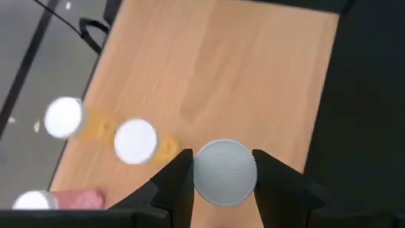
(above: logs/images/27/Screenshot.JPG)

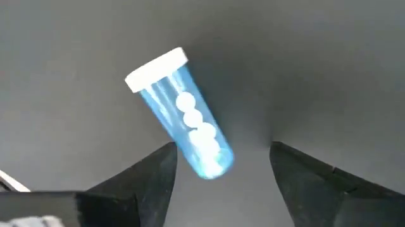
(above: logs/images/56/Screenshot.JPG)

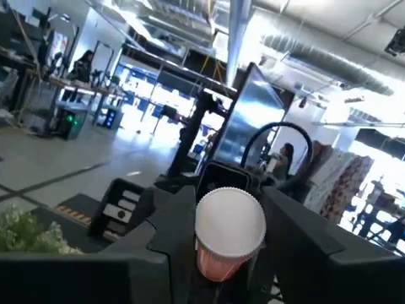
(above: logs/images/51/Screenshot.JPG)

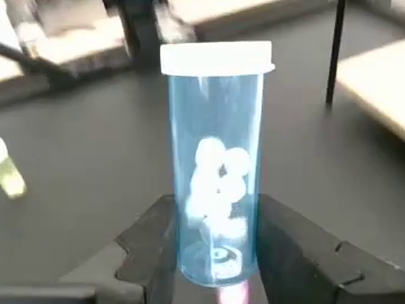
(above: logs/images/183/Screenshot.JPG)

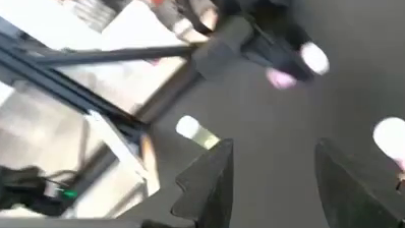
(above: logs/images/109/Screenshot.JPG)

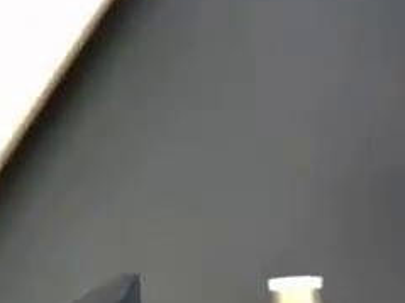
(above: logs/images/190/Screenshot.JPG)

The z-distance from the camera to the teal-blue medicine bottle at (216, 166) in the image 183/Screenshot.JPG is 9 centimeters.
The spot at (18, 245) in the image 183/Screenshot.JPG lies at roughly 34 centimeters from the camera.
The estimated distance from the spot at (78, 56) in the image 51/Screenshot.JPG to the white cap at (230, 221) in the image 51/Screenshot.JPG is 506 centimeters.
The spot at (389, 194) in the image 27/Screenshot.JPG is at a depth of 20 centimeters.
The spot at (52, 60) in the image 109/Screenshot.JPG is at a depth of 54 centimeters.
